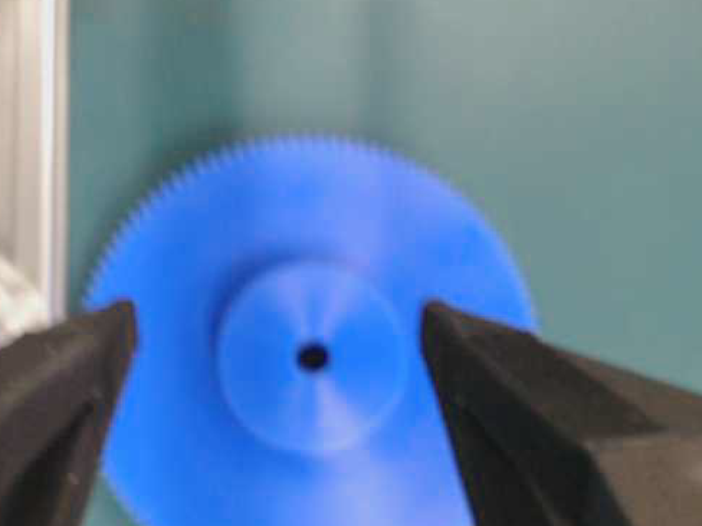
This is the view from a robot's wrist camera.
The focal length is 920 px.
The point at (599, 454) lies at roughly ninety-one millimetres from the camera.
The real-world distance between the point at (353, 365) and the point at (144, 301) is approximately seventy-three millimetres.
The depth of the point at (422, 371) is three hundred five millimetres.
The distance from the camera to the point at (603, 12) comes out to three hundred fifty-three millimetres.
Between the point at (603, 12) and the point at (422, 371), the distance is one hundred fifty-seven millimetres.
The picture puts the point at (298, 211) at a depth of three hundred fifteen millimetres.
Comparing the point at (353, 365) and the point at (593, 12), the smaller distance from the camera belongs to the point at (353, 365).
